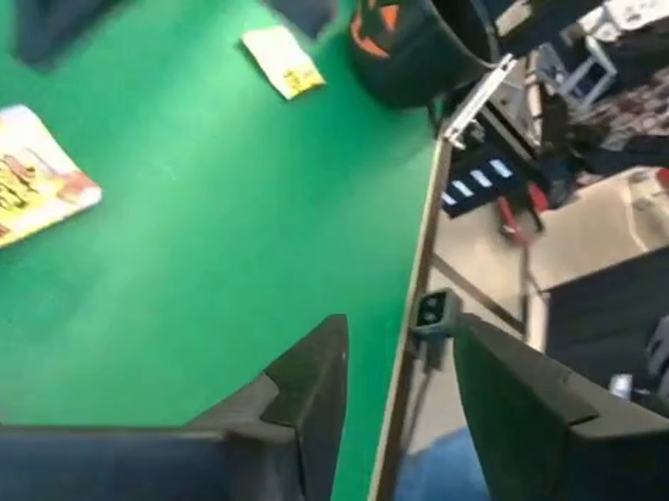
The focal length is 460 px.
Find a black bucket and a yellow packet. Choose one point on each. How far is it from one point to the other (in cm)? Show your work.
Black bucket: at (426, 48), depth ~ 50.0 cm
Yellow packet: at (285, 62), depth ~ 49.2 cm
Gap across the image ~ 15.4 cm
Depth gap = 50.0 - 49.2 = 0.8 cm
Total distance = sqrt(gap across the image**2 + depth gap**2) = sqrt(15.4**2 + 0.8**2) = 15.4 cm
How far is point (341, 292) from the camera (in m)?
0.444
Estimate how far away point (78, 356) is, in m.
0.281
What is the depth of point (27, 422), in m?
0.255
